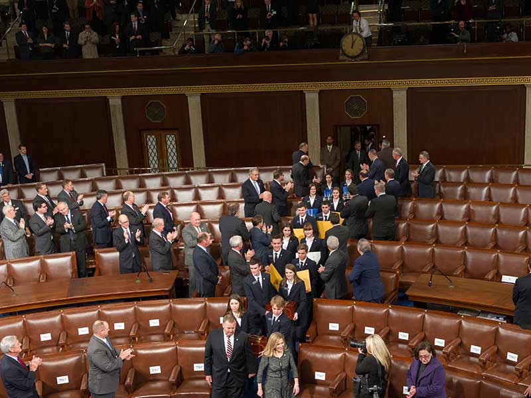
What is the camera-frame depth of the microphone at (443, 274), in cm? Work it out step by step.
Opposite edges: (428, 283), (453, 283)
True size parallel to the image plane ≈ 32.1 cm
Size in pixels = 453 - 428 = 25 px
Focal length ≈ 680 px
Depth = focal length × true size / size in pixels = 680 × 32.1 / 25 = 873.1 cm
